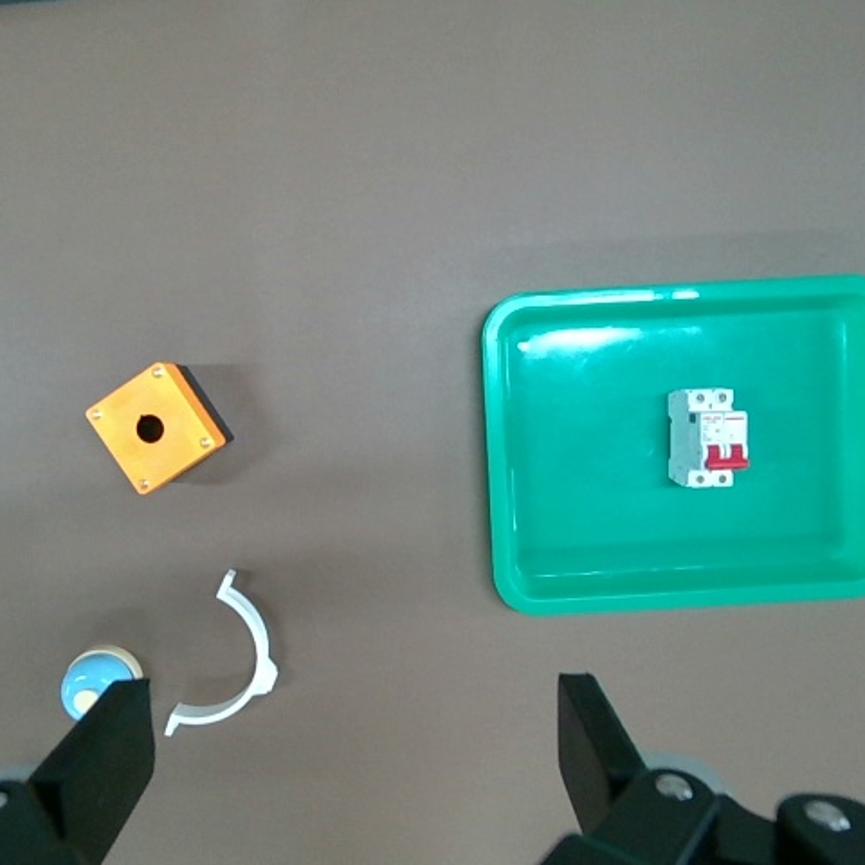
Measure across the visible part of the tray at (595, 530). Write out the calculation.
Real size ≈ 26.2 cm
Opposite edges: (685, 285), (703, 604)
Size in the image = √((703 - 685)² + (604 - 285)²) = 320 px
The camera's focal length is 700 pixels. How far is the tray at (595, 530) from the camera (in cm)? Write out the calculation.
Depth = focal length · real size / size in the image = 700 · 26.2 / 320 = 57.3 cm
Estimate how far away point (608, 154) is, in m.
0.575
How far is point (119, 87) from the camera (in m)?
0.575
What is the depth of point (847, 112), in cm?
57.1
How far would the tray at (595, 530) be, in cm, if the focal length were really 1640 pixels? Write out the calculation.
Depth = focal length · real size / size in the image = 1640 · 26.2 / 320 = 134.3 cm
